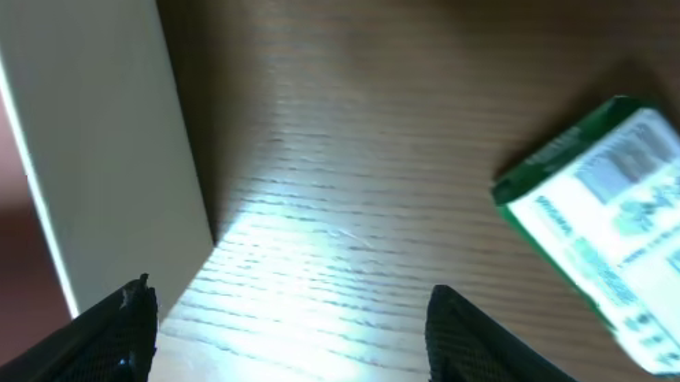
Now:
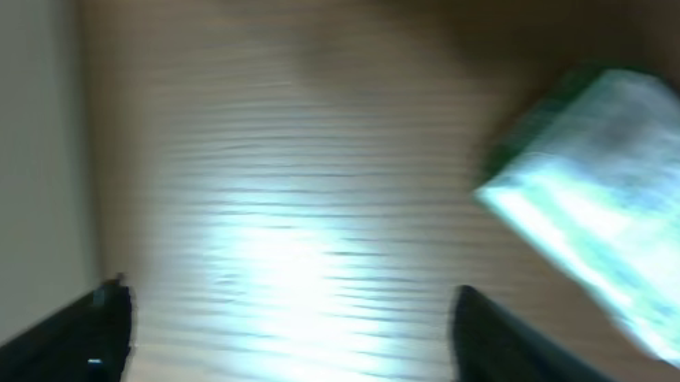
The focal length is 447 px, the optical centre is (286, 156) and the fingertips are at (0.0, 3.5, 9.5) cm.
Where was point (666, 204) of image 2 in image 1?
[670, 232]
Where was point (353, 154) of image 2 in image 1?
[383, 157]
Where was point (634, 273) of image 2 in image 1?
[630, 291]
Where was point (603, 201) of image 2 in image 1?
[614, 224]
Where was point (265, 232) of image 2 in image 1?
[289, 222]
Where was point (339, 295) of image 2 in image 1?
[348, 286]
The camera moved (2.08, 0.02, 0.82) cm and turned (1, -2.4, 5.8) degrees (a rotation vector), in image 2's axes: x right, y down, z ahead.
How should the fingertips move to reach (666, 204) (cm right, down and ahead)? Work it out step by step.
Match in image 1: (670, 232)
Lens distortion: small
With the camera's turn undone = (670, 232) rotated by (-1, 2.4, -5.8) degrees = (711, 201)
Disparity in x = 711 - 666 = 45 px
Pixels from centre = 711 - 286 = 425 px
Depth = (focal length · move right - pixels from centre · move ahead) / disparity = (447 · 2.08 - 425 · 0.82) / 45 = (929.76 - 348.5) / 45 = 581.26 / 45 = 12.9 cm
Right of the camera = (x - centre x) · depth / focal length = (666 - 286) · 12.9 / 447 = 11.0 cm
Down from the camera = (y - centre y) · depth / focal length = (204 - 156) · 12.9 / 447 = 1.4 cm
From the fingertips = (right, down, depth) - fingertips = (11.0, 1.4, 12.9) - (0.0, 3.5, 9.5) = (11.0, -2.1, 3.4) cm
Between the fingers? no
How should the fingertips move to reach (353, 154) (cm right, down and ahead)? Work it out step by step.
Match in image 1: (383, 157)
Lens distortion: small
With the camera's turn undone = (383, 157) rotated by (-1, 2.4, -5.8) degrees = (403, 154)
Disparity in x = 403 - 353 = 50 px
Pixels from centre = 403 - 286 = 117 px
Depth = (focal length · move right - pixels from centre · move ahead) / disparity = (447 · 2.08 - 117 · 0.82) / 50 = (929.76 - 95.94) / 50 = 833.82 / 50 = 16.7 cm
Right of the camera = (x - centre x) · depth / focal length = (353 - 286) · 16.7 / 447 = 2.5 cm
Down from the camera = (y - centre y) · depth / focal length = (154 - 156) · 16.7 / 447 = -0.1 cm
From the fingertips = (right, down, depth) - fingertips = (2.5, -0.1, 16.7) - (0.0, 3.5, 9.5) = (2.5, -3.6, 7.2) cm
Between the fingers? no
